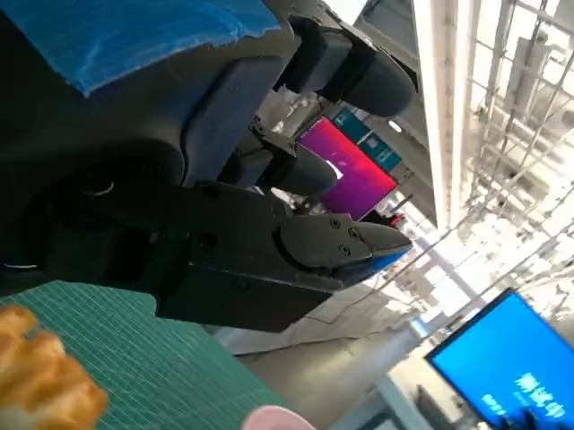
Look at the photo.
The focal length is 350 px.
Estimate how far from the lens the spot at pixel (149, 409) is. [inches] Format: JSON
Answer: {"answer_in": 13.2}
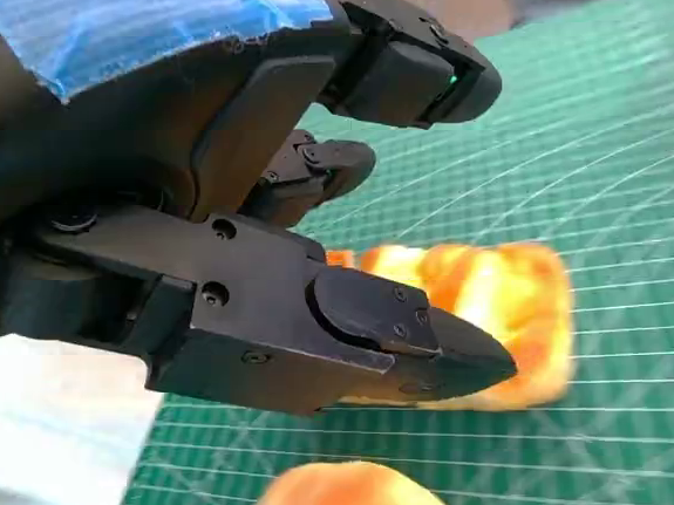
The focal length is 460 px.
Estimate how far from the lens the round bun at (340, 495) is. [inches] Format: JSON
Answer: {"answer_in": 4.9}
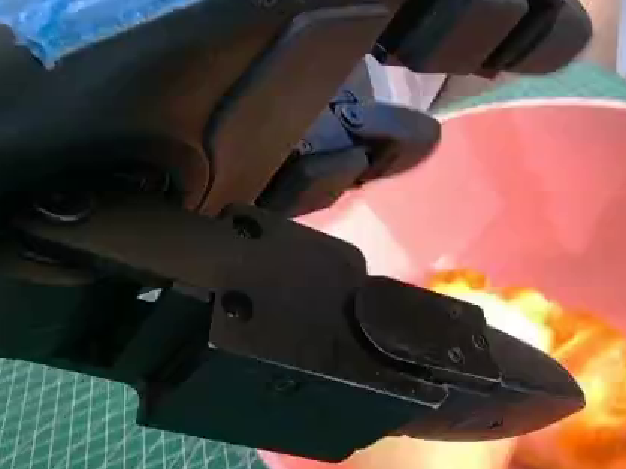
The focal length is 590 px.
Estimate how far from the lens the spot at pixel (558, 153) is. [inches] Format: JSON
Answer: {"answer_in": 9.6}
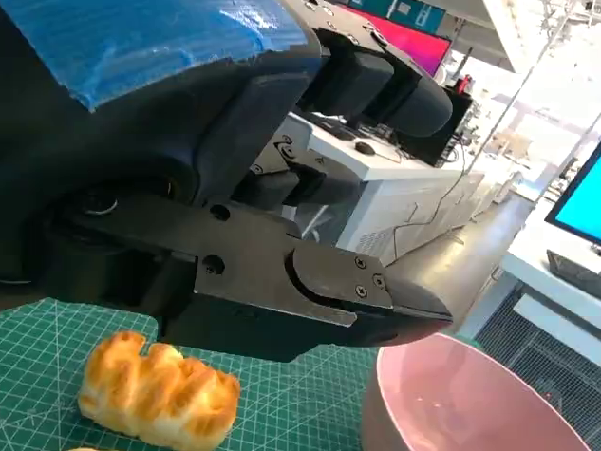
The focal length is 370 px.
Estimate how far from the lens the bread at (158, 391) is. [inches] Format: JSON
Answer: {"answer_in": 10.1}
